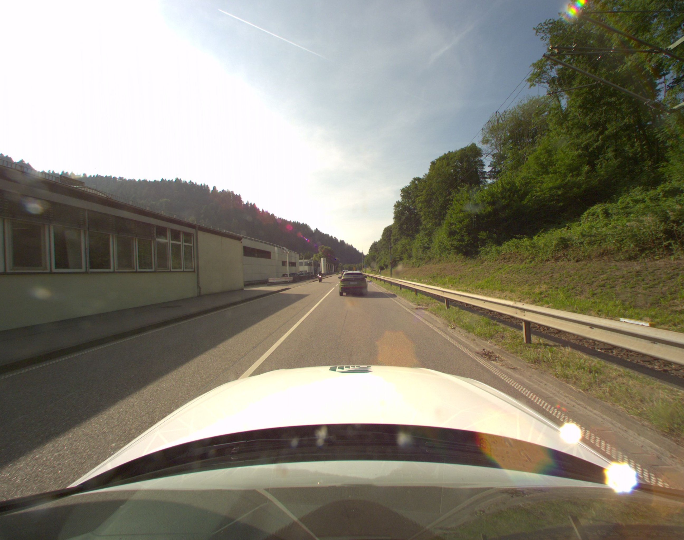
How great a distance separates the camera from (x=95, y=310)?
29.5 feet

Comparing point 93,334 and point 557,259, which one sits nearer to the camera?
point 93,334

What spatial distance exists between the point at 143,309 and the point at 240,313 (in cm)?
397

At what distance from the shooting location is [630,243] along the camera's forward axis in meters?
13.0

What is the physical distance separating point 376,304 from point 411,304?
1489mm

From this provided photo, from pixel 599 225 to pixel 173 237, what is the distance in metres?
27.1

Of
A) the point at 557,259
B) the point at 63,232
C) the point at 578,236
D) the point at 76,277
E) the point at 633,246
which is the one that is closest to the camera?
the point at 76,277

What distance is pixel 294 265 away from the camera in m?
72.0

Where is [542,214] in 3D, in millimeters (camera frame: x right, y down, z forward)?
(20891, -5718, 27351)

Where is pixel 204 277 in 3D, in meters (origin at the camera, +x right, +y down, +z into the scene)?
(-8.71, 0.54, 15.64)

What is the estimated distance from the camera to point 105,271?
9411mm

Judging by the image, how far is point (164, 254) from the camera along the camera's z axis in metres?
12.4

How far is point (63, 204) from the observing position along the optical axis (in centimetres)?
798

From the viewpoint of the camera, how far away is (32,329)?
6.79 m

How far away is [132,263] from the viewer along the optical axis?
10.6 meters

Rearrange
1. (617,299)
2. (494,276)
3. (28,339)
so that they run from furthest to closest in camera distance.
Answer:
(494,276)
(617,299)
(28,339)

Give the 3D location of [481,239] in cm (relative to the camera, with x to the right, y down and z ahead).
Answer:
(1489, -322, 2819)

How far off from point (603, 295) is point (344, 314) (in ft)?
39.3

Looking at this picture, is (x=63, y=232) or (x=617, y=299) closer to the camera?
(x=63, y=232)

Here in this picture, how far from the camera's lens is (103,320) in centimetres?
794

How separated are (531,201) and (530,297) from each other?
20308 millimetres

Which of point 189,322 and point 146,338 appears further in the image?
point 189,322

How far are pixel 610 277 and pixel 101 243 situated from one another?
23.9 metres
